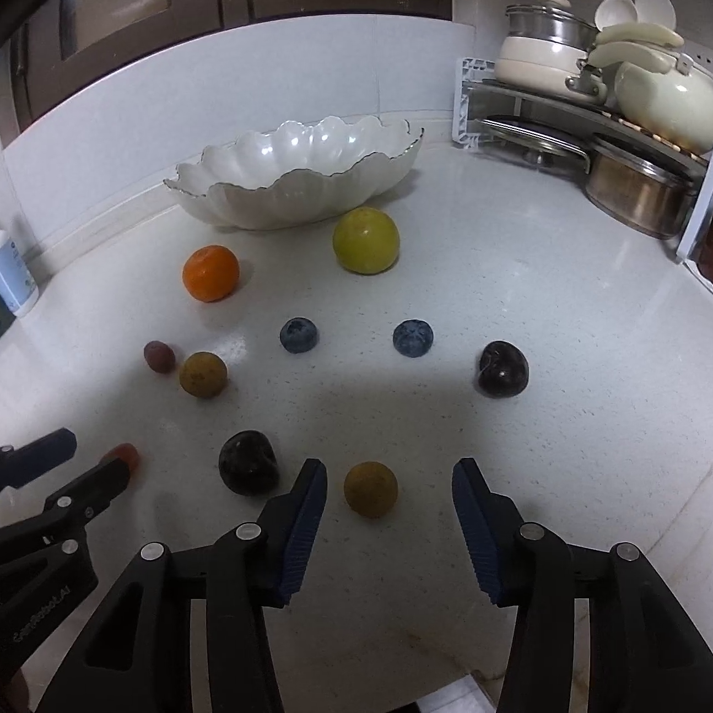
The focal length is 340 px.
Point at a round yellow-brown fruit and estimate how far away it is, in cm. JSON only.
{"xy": [370, 489], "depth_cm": 12.8}
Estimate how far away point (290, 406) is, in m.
0.17
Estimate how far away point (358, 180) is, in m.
0.24
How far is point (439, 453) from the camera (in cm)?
15.5
